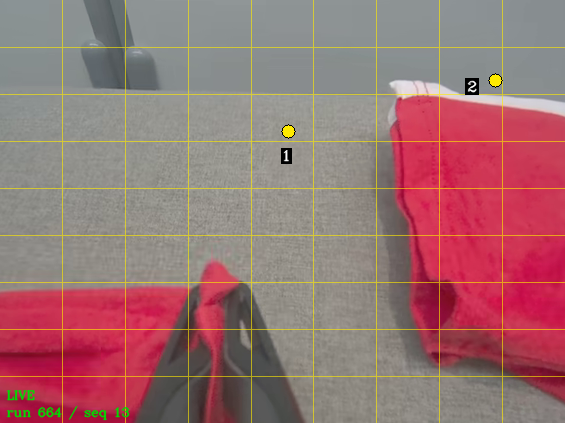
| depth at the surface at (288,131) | 10.8 inches |
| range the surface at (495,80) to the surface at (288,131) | 15.0 inches |
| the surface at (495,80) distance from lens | 21.8 inches |
